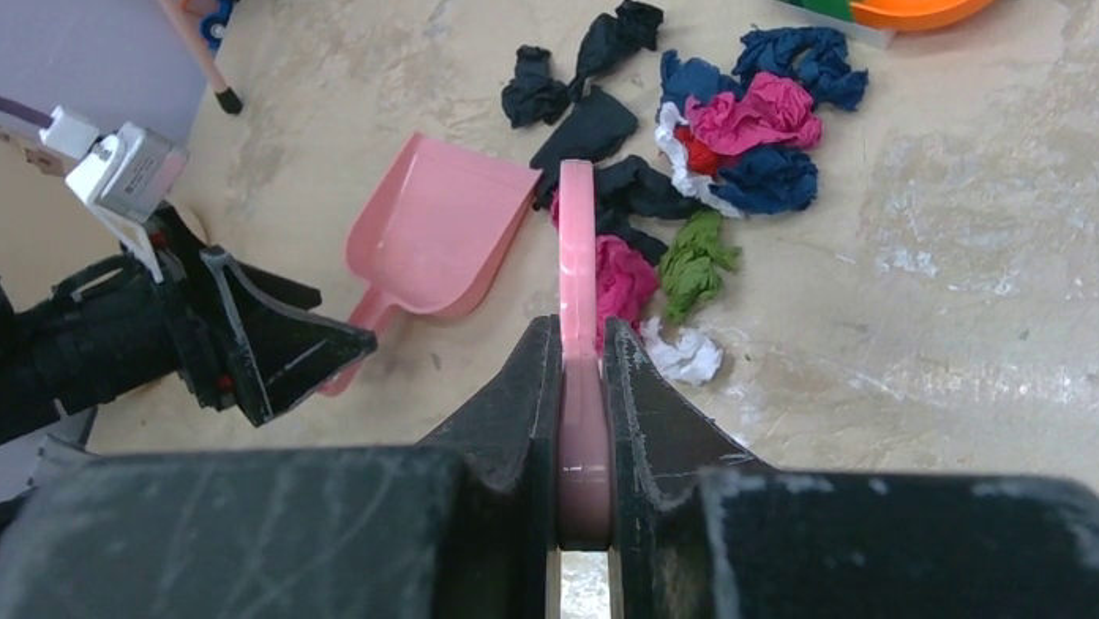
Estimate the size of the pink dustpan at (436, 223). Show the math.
Physical size ~ 15.0 cm
Opposite edges: (386, 331), (471, 151)
Apparent size = sqrt((471 - 386)**2 + (331 - 151)**2) = 199 px
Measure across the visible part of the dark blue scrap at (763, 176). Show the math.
Physical size ~ 3.8 cm
Opposite edges: (761, 145), (767, 214)
Apparent size = sqrt((767 - 761)**2 + (214 - 145)**2) = 69 px
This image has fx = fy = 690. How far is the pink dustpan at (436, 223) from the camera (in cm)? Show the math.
Depth = focal length * physical size / apparent size = 690 * 15.0 / 199 = 52.0 cm
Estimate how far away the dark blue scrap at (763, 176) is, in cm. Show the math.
Depth = focal length * physical size / apparent size = 690 * 3.8 / 69 = 38.0 cm
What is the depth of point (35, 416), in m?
0.328
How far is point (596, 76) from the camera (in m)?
0.482
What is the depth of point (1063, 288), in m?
0.309
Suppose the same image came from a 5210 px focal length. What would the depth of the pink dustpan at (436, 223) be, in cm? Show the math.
Depth = focal length * physical size / apparent size = 5210 * 15.0 / 199 = 392.7 cm
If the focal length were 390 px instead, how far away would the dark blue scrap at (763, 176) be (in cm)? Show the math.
Depth = focal length * physical size / apparent size = 390 * 3.8 / 69 = 21.5 cm
